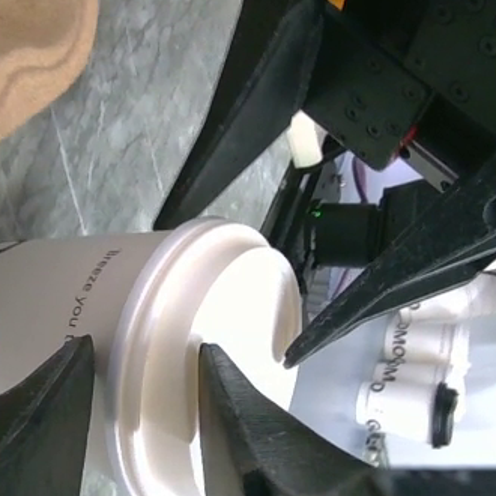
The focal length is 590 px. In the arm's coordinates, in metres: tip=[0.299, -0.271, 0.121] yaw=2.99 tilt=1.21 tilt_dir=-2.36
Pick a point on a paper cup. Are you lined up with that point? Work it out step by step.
Paper cup: pixel (151, 295)
Going straight down, the gripper lands at: (144, 354)
Offset right in the image ~ 0.002 m
Offset up in the image ~ 0.014 m
Image right, in the arm's axes = (cos(yaw), sin(yaw)) = (cos(2.99), sin(2.99)) = (-0.989, 0.151)
Image up, in the arm's axes = (-sin(yaw), cos(yaw)) = (-0.151, -0.989)
Move = offset right * image right + offset up * image up = 0.002 * (-0.989, 0.151) + 0.014 * (-0.151, -0.989) = (-0.004, -0.014) m
Target = tip + move = (0.299, -0.271) + (-0.004, -0.014) = (0.295, -0.285) m
Length of the move = sqrt((-0.004)**2 + (-0.014)**2) = 0.015 m
Lined up (within 0.02 m)? 0.015 < 0.02, so yes
